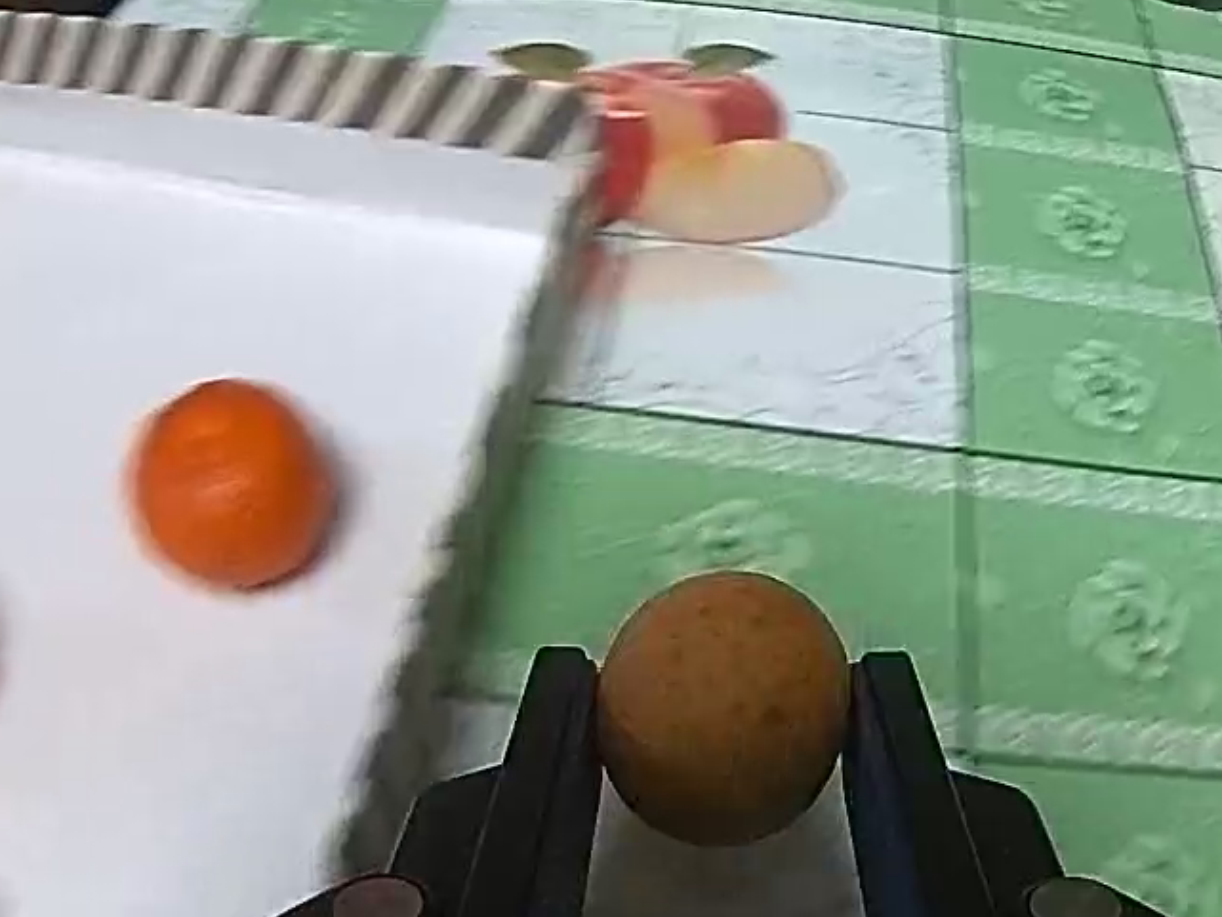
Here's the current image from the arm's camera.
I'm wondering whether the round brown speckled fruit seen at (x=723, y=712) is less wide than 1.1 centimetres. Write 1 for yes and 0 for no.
0
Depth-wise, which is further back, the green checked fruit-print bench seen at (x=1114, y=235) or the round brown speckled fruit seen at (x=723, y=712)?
The green checked fruit-print bench.
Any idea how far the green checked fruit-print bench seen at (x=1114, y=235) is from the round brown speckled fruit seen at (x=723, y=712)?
About 0.179 metres.
